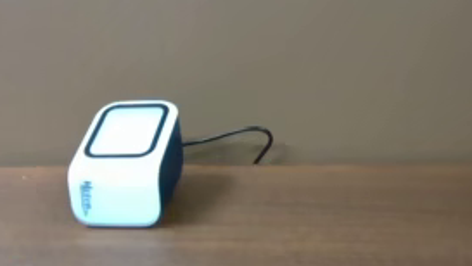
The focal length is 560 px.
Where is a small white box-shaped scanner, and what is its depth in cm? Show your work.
Pixel: (125, 164)
Opposite edges: (71, 164), (182, 164)
Span in the image = 182 − 71 = 111 px
Real span ≈ 10.3 cm
Distance = focal length × real span ÷ span in the image = 560 × 10.3 ÷ 111 = 52.0 cm
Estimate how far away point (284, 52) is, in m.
0.597
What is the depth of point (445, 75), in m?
0.582
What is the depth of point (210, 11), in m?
0.590
